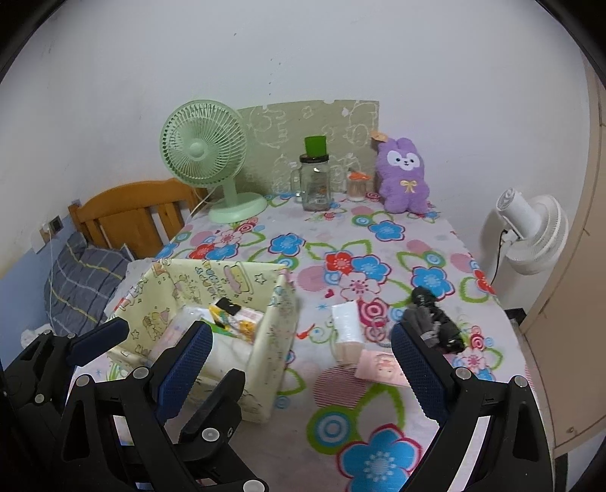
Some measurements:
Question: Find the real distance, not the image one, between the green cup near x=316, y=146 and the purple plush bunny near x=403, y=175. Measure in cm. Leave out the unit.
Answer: 22.8

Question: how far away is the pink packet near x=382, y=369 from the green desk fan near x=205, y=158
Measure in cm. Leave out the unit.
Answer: 49.9

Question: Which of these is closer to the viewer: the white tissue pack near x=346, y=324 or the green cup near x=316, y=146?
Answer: white tissue pack

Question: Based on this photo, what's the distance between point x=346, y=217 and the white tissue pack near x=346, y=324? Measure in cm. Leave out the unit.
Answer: 32.5

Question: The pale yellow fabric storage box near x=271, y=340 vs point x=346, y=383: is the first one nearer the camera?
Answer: Yes

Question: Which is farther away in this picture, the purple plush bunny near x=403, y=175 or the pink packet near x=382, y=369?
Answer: purple plush bunny

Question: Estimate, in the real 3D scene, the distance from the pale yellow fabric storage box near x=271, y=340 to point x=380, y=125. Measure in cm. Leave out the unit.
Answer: 62.4

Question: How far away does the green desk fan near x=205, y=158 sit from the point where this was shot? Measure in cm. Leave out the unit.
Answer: 43.9

